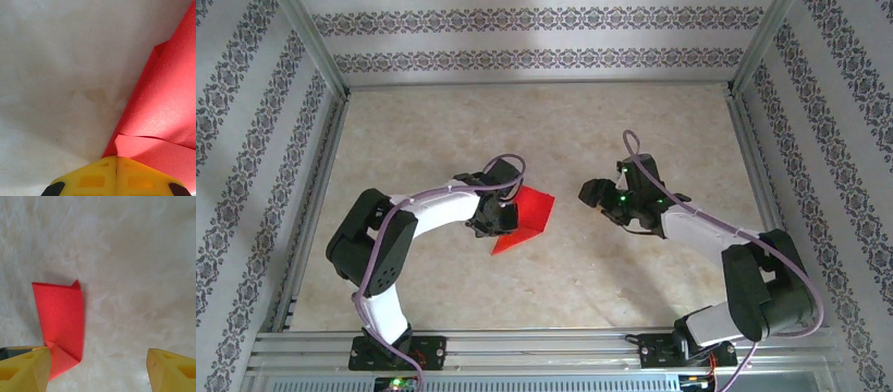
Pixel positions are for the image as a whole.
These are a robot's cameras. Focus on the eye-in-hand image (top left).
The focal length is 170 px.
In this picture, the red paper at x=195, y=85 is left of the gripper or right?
right
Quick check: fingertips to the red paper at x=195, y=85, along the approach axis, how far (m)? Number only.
0.008
